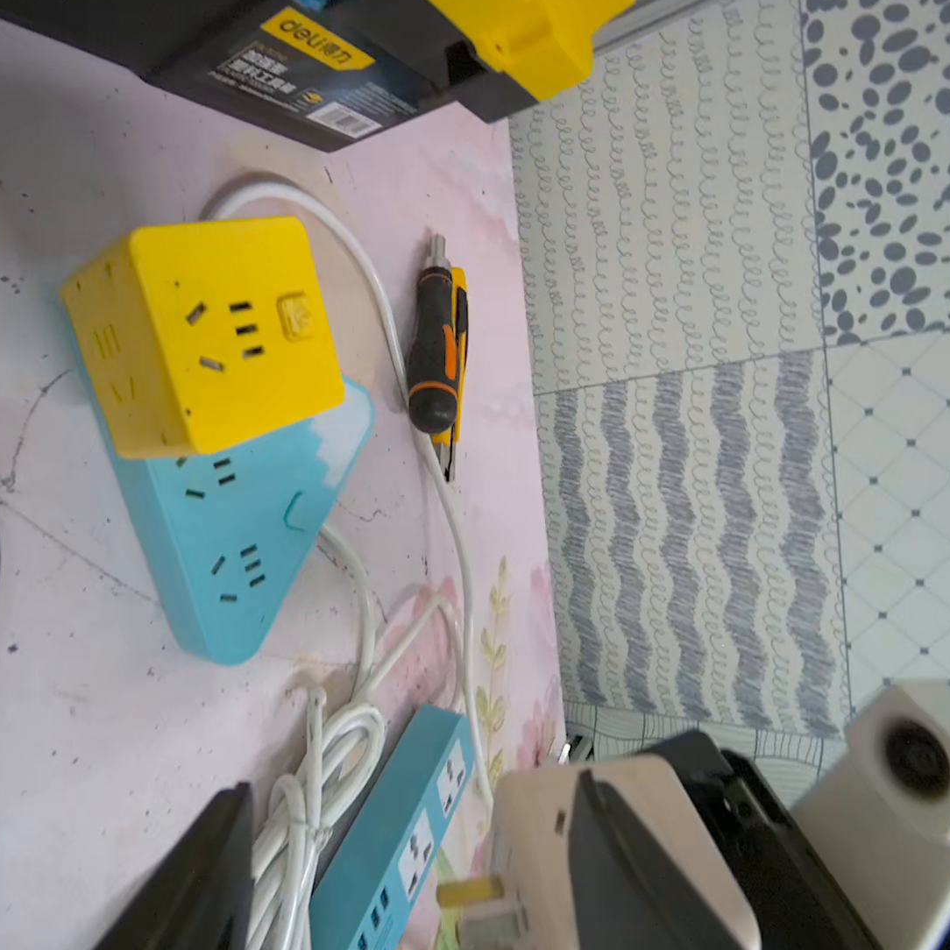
tool-frame move to the power strip @ x=371, y=886: 2.2 cm to the left, 21.5 cm down, 11.8 cm forward
